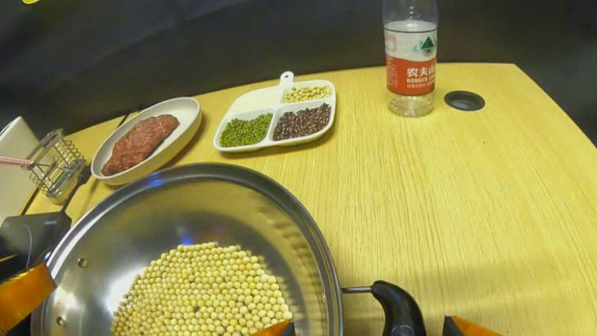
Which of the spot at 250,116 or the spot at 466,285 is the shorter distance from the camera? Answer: spot at 466,285
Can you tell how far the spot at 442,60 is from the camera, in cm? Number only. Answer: 46.0
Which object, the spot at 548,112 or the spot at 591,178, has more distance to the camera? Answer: spot at 548,112
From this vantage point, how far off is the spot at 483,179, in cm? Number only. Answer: 25.6
